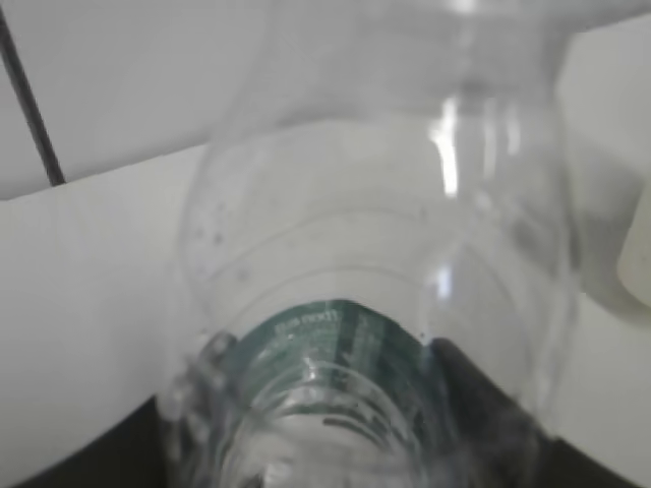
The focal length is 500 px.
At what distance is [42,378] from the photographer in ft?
0.78

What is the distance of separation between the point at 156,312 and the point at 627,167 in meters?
0.36

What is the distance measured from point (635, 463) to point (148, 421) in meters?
0.25

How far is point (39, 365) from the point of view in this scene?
242mm

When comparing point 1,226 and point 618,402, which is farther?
point 1,226

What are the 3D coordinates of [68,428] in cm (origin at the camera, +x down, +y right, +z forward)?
(8.9, -11.4, 22.4)

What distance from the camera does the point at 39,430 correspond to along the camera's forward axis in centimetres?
22.2

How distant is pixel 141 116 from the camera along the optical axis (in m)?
0.34

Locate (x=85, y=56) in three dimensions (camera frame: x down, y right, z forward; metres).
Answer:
(-0.098, -0.138, 0.290)

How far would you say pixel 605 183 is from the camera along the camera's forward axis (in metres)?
0.38

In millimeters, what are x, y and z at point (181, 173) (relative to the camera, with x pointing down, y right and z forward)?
(-37, -99, 344)

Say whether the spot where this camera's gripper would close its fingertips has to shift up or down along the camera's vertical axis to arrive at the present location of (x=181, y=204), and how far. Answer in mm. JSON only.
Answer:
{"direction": "up", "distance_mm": 46}

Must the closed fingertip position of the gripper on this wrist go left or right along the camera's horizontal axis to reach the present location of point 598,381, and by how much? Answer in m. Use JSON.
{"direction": "right", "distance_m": 0.142}

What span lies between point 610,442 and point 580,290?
93 mm

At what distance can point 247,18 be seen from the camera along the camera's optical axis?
0.33m

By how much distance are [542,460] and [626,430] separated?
0.22 meters

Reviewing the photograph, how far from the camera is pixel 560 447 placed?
7.8cm

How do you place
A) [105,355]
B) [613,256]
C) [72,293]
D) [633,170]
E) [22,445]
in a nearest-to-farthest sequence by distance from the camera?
[22,445]
[105,355]
[72,293]
[613,256]
[633,170]

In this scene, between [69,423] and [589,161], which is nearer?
[69,423]

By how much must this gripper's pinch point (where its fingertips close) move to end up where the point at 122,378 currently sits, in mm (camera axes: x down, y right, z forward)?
(41, -100, 121)

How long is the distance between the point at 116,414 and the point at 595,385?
0.785 ft

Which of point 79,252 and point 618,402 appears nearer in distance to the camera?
point 618,402

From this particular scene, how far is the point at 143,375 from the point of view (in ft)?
0.80

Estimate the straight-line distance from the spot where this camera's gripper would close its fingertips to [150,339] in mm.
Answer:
167

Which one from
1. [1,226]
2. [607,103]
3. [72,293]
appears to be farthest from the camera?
[607,103]

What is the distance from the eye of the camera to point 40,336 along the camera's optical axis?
25.3cm

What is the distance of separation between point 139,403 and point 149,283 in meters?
0.07
